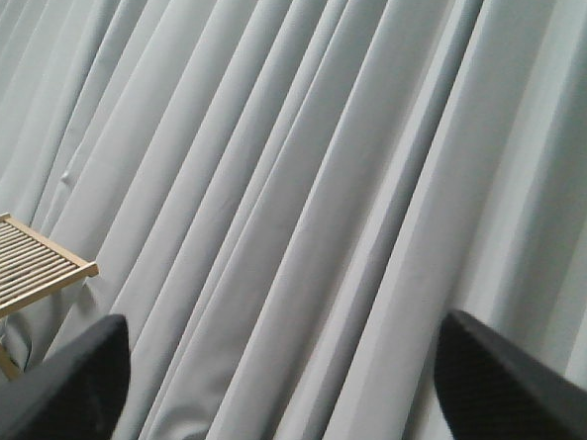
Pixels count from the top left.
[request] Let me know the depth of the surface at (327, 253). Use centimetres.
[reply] Roughly 75.7 centimetres
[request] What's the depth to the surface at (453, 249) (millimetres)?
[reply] Roughly 645 millimetres
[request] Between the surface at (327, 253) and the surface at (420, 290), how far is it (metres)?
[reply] Roughly 0.169 metres
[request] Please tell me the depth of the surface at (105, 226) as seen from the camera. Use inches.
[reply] Roughly 41.8 inches
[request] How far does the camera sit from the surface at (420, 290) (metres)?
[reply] Roughly 0.639 metres
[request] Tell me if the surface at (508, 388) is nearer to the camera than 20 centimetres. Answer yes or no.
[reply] Yes
